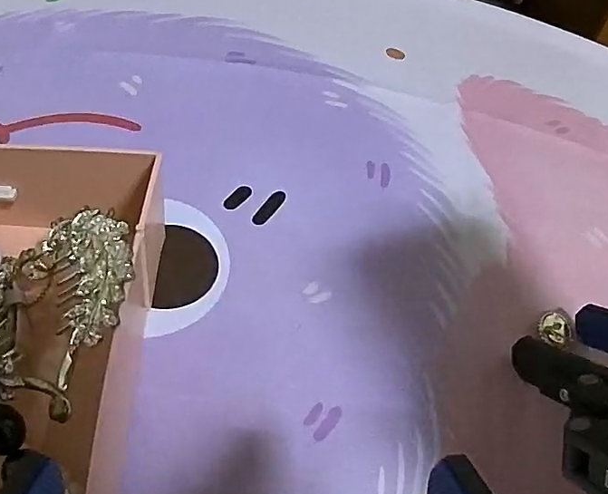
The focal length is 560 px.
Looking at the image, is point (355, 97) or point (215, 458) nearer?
point (215, 458)

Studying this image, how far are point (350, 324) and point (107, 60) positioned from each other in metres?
0.202

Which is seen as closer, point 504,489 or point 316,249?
point 504,489

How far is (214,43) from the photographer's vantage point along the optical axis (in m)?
0.313

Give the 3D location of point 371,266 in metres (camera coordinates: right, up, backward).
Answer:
(0.028, -0.008, -0.234)

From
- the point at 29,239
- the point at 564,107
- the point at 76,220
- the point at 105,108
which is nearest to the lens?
the point at 76,220

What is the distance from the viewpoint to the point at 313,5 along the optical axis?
14.14 inches

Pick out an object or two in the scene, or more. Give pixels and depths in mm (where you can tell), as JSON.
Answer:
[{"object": "pink jewelry box", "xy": [114, 429]}, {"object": "brooch", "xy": [552, 326], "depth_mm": 230}]

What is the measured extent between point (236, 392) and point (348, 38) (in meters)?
0.243

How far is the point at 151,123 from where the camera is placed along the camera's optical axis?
264mm

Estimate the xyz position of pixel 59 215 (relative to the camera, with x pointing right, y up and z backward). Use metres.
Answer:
(-0.096, 0.014, -0.206)

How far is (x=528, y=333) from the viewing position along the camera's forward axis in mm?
231

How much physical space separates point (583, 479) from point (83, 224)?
0.566 ft

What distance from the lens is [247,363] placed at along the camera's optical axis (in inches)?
7.81

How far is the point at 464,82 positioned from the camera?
33.7 centimetres

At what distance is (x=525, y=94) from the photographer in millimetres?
346

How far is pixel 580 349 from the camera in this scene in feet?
0.759

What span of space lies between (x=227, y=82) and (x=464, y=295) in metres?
0.164
